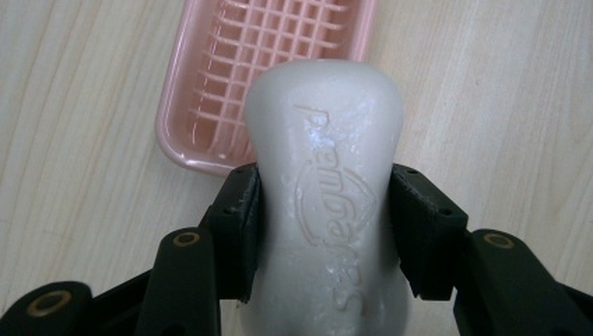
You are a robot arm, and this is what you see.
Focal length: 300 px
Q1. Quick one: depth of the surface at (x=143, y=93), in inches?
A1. 6.7 inches

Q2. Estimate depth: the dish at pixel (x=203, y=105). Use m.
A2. 0.154 meters

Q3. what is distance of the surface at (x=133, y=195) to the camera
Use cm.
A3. 16.7 centimeters

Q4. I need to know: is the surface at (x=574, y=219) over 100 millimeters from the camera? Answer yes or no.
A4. yes

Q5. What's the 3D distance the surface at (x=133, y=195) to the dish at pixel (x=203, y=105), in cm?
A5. 6.5 centimeters

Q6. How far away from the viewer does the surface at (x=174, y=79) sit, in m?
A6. 0.139 meters

